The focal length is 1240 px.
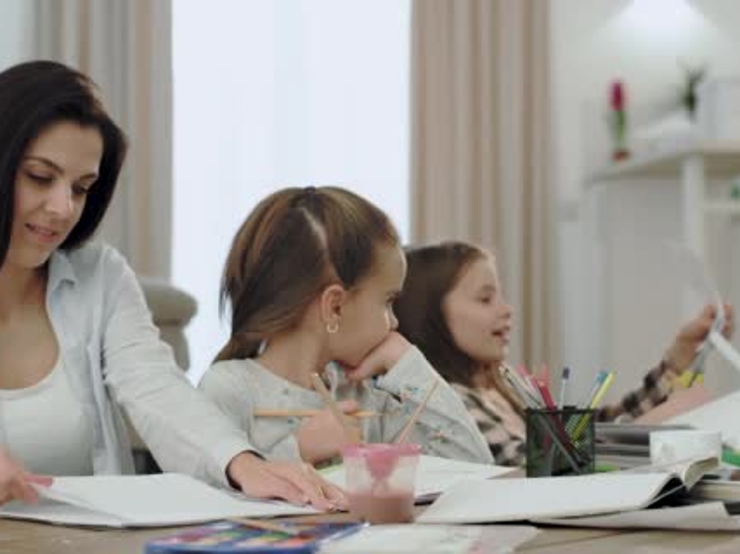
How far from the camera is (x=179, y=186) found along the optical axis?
4150 millimetres

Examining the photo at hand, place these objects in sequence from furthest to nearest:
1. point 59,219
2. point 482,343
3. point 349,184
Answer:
point 349,184 > point 482,343 > point 59,219

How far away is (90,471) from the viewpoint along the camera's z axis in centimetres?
162

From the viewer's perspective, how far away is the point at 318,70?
14.2 feet

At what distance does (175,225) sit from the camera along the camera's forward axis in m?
4.14

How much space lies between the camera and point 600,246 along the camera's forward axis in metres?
4.70

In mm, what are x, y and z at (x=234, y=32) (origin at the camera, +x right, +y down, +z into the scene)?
(-458, -832, 4217)

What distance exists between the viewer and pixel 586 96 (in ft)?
15.3

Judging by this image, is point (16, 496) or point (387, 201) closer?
point (16, 496)

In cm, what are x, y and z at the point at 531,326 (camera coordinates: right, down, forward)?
(59, 18, 449)

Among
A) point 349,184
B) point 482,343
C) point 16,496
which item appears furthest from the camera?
point 349,184

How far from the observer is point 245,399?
5.32 ft

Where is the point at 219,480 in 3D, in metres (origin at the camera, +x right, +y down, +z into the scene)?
(-0.16, 0.21, 1.28)

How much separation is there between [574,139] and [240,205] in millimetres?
1326

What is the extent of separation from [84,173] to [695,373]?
47.5 inches

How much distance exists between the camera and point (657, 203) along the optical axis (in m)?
4.67

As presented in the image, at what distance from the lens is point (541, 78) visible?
14.7 ft

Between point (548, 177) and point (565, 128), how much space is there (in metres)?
0.26

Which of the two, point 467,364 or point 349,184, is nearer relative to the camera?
point 467,364

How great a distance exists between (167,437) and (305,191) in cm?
51

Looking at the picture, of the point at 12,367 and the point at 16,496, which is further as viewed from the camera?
the point at 12,367

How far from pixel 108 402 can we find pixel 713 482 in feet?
2.69

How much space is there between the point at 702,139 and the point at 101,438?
282cm
